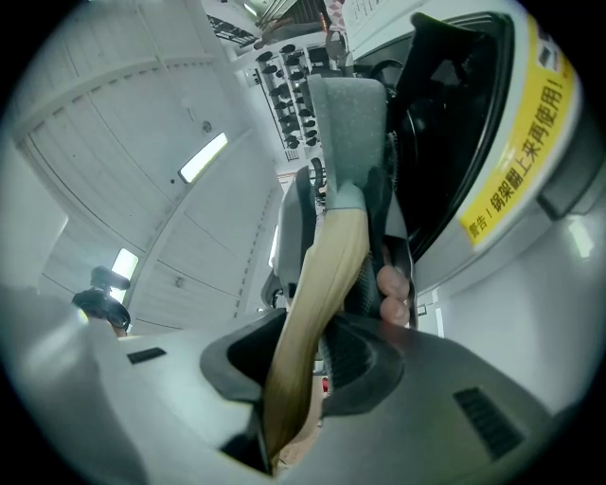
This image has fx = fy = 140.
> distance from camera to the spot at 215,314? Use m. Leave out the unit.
1.98
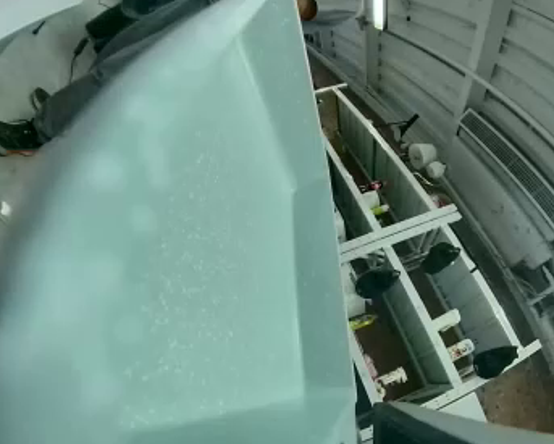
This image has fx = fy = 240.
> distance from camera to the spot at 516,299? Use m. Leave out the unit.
1.37
